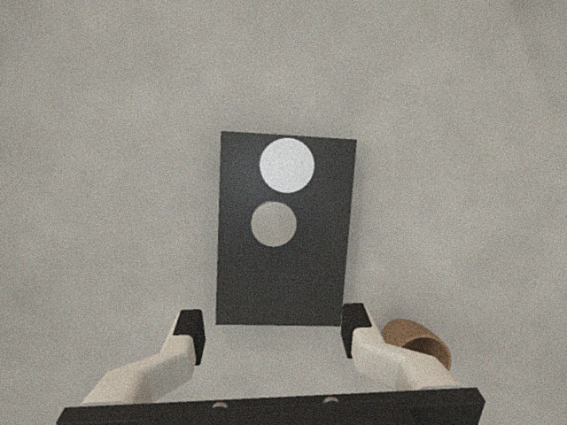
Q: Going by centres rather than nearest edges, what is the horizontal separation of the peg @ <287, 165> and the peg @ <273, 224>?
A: 4.4 centimetres
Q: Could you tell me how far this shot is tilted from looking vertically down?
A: 10°
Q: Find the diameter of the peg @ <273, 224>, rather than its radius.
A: 3.3 centimetres
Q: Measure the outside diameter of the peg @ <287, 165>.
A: 3.1 centimetres
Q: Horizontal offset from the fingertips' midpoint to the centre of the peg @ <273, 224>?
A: 2.6 centimetres
